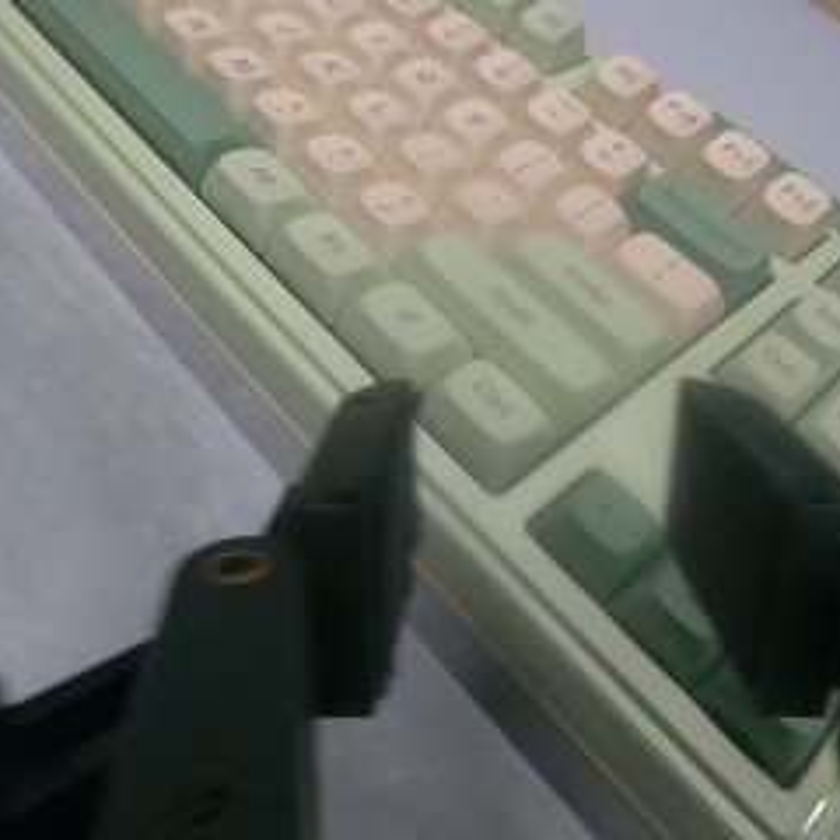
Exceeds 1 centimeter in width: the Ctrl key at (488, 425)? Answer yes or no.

Yes

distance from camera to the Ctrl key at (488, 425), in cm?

Depth: 13.3 centimeters.

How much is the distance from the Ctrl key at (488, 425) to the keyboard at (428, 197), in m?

That's roughly 0.062 meters.

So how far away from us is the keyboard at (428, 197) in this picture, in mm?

Estimated at 168 millimeters.

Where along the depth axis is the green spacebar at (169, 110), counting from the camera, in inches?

The green spacebar at (169, 110) sits about 6.4 inches away.

